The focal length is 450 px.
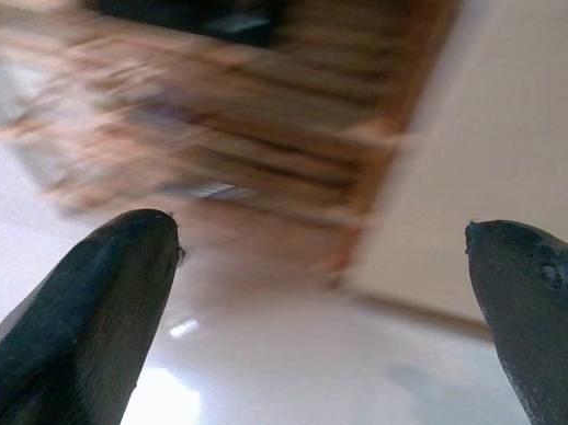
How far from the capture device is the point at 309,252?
0.882 metres

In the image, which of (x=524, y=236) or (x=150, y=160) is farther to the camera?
(x=150, y=160)

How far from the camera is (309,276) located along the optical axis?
89.7 cm

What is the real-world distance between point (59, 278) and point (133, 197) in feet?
3.001

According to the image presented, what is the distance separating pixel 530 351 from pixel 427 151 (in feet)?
1.350

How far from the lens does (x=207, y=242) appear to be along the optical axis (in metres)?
0.933

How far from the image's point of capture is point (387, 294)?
0.848 metres

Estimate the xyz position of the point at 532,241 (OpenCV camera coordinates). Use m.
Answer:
(0.045, 0.005, 0.080)

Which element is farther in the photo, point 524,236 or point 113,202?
point 113,202

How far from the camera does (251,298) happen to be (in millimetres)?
874

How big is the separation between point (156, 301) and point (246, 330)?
2.541 feet

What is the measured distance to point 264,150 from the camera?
2.668ft

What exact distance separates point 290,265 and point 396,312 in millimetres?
225

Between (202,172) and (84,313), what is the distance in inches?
31.02

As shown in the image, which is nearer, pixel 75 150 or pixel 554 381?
pixel 554 381

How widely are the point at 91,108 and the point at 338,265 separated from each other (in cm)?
53.9

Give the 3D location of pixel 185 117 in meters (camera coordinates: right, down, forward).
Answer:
(-0.183, -0.176, 0.817)

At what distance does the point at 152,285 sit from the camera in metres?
0.089

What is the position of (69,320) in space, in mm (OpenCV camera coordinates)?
(-29, 15, 62)

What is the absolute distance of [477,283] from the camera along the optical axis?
0.324 feet

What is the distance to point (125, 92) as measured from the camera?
31.20 inches
